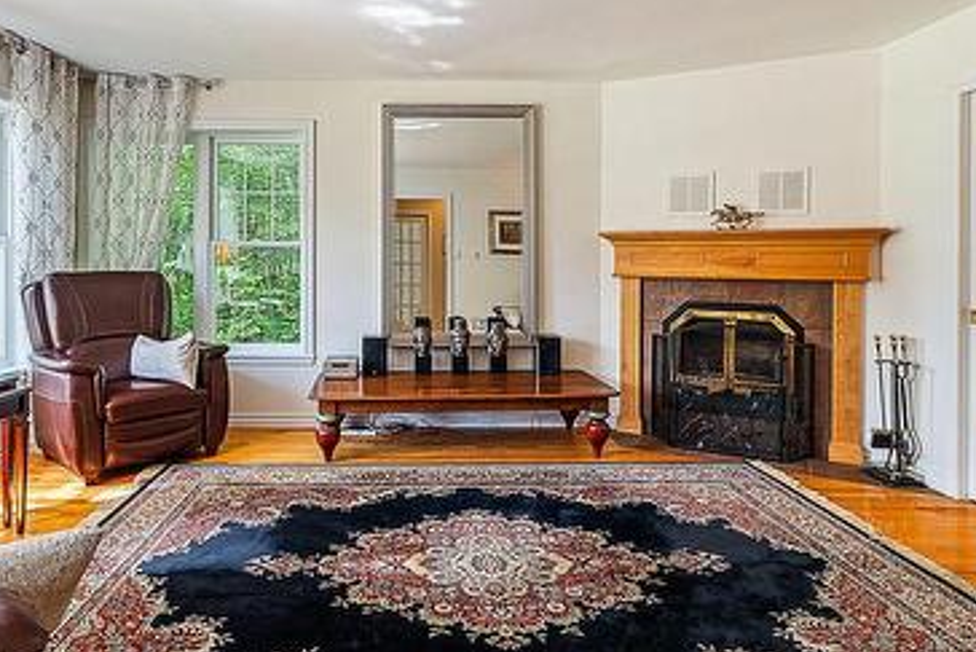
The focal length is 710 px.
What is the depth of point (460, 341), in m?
4.809
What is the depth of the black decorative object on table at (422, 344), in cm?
482.8
